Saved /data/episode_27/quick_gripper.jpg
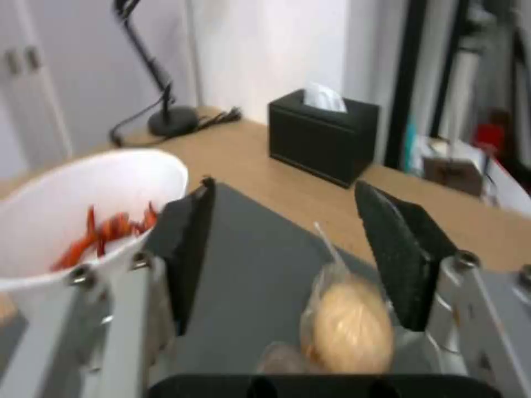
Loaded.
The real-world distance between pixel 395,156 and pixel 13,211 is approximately 73.2 cm.
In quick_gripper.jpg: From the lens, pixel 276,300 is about 33.2 cm away.
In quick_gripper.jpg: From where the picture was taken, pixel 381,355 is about 23.0 cm away.
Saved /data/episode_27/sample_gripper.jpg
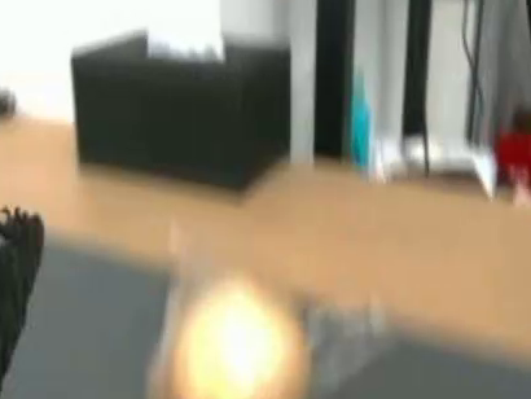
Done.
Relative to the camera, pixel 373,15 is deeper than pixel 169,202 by 64.3 cm.
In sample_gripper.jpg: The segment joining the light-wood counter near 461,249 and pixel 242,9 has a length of 36.7 cm.
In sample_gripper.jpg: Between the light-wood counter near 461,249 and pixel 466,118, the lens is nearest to the light-wood counter near 461,249.
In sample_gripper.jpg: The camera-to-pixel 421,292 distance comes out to 46.2 cm.
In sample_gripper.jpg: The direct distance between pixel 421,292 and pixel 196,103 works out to 25.5 cm.
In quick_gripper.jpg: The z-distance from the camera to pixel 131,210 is 43.0 cm.
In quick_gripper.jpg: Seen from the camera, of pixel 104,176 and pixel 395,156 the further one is pixel 395,156.
